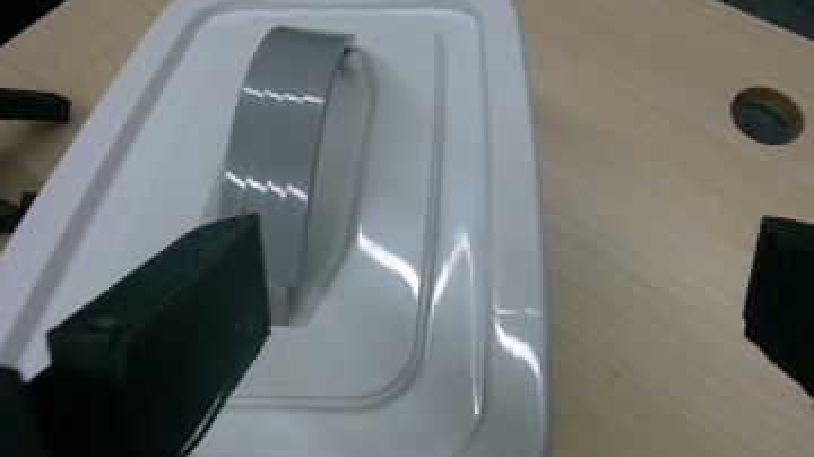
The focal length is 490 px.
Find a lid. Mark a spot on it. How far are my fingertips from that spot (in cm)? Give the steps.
Where the fingertips would meet: pixel (499, 225), depth ≈ 11.2 cm
Lid: pixel (457, 299), depth ≈ 14.9 cm
Forward = object depth - fingertip depth = 14.9 - 11.2 = 3.7 cm
Right of the fingertips ≈ -1.0 cm
Down from the fingertips ≈ 2.5 cm
Total distance = √(forward² + right² + down²) = √(3.7² + (-1.0)² + 2.5²) = 4.6 cm
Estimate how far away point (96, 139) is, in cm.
18.4
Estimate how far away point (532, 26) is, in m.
0.396
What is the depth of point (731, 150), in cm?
33.8
